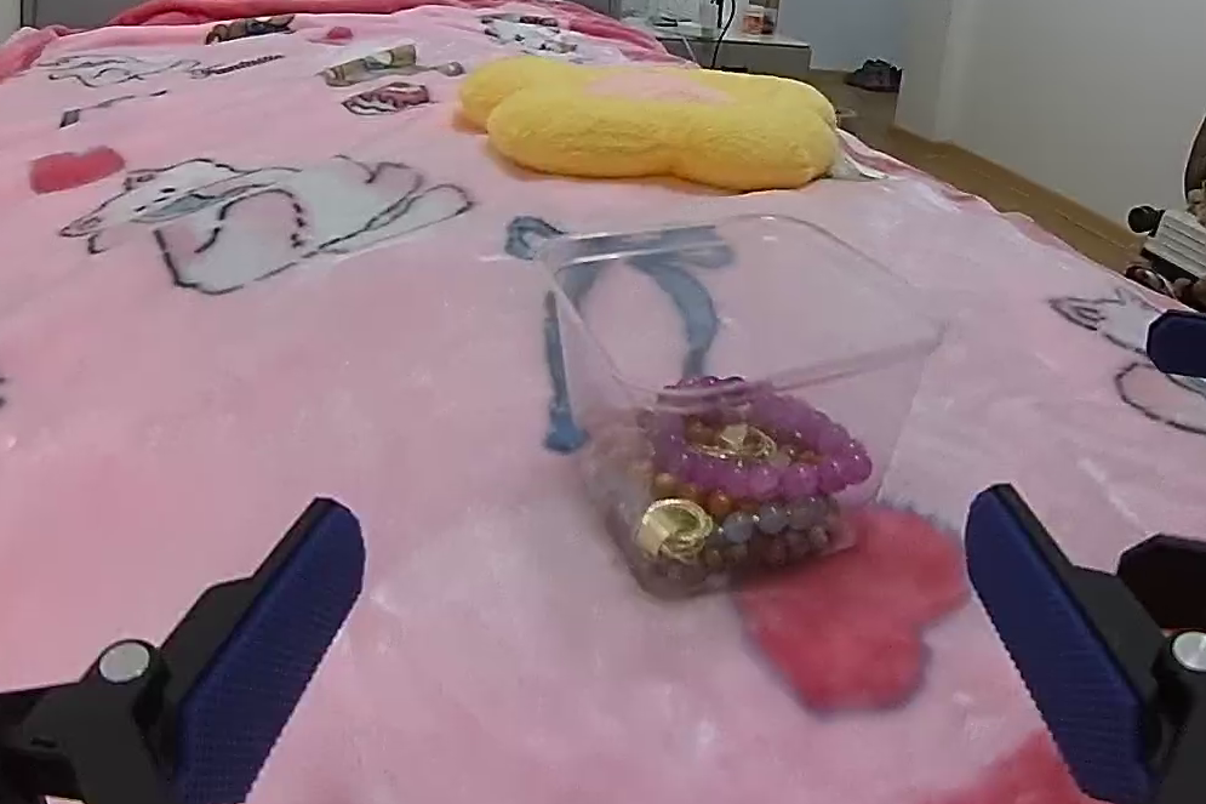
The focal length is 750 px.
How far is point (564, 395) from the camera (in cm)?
26.7
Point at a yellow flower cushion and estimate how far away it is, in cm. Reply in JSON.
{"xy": [622, 120], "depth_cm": 50.5}
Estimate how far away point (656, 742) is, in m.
0.14
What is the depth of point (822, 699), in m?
0.16
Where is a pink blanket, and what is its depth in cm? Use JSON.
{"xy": [158, 285], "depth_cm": 29.5}
